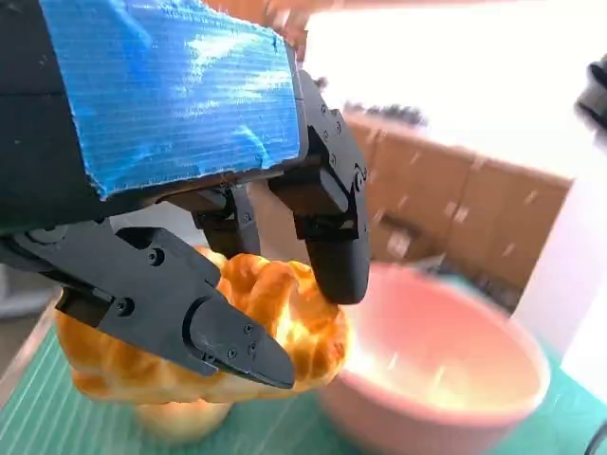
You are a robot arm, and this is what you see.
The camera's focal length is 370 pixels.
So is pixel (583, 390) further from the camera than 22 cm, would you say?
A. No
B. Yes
B. Yes
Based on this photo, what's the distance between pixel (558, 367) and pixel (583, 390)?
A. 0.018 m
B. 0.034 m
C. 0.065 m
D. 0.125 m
B. 0.034 m
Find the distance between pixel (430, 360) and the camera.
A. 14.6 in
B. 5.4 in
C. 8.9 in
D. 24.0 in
A. 14.6 in
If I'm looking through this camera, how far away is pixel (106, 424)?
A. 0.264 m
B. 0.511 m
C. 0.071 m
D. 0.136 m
A. 0.264 m
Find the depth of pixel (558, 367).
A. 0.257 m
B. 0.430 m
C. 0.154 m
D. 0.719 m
B. 0.430 m
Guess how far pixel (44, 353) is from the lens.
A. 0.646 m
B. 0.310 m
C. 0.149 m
B. 0.310 m
